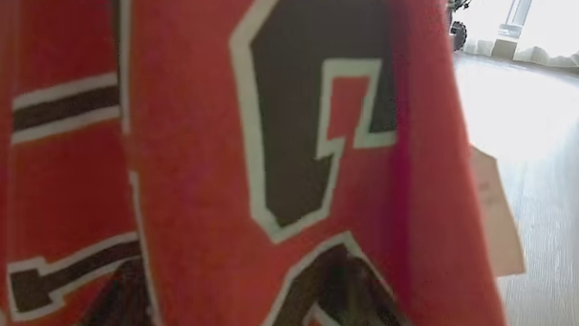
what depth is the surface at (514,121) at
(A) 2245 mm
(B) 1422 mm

(A)

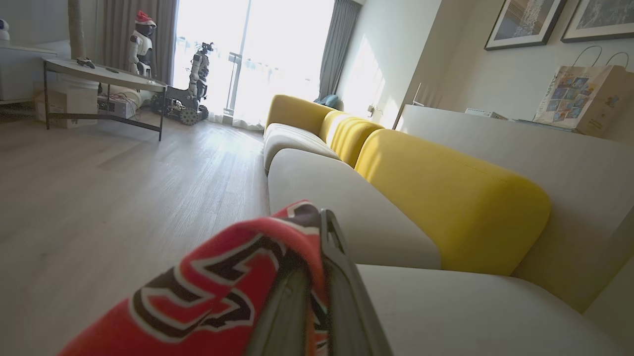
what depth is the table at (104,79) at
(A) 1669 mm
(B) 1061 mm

(A)

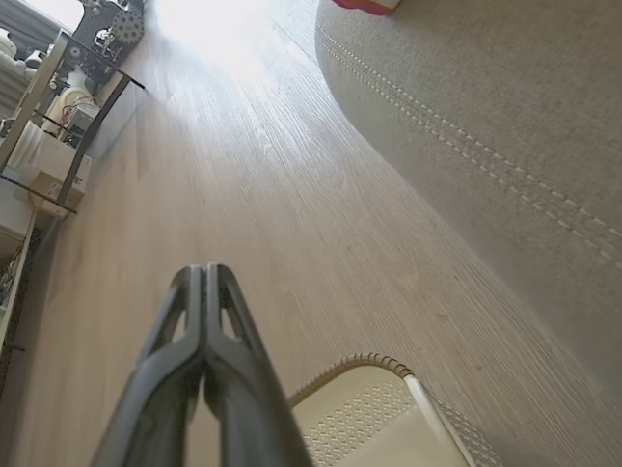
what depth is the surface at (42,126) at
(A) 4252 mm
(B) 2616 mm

(B)

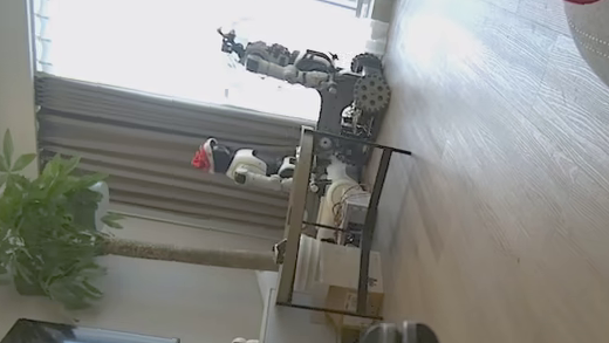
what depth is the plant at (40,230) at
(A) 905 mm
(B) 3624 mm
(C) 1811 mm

(B)

